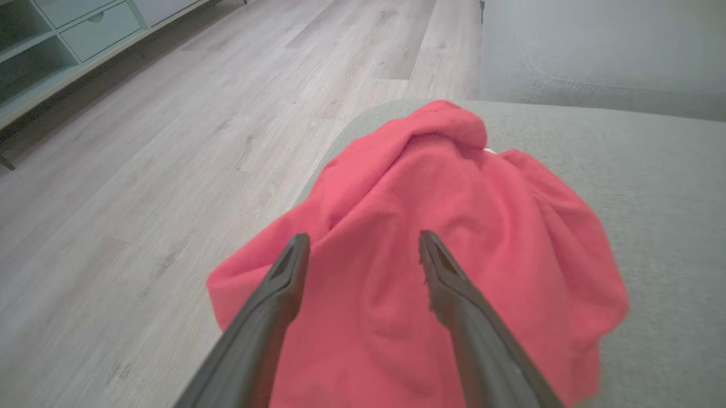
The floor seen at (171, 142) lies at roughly 1.039 meters from the camera.
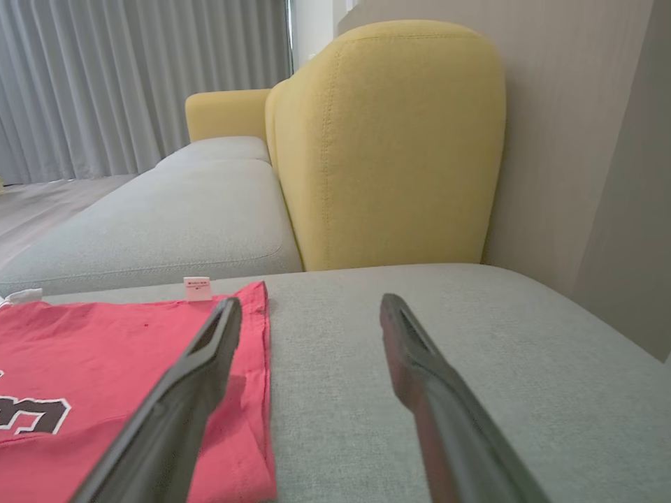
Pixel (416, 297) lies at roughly 0.387 meters from the camera.
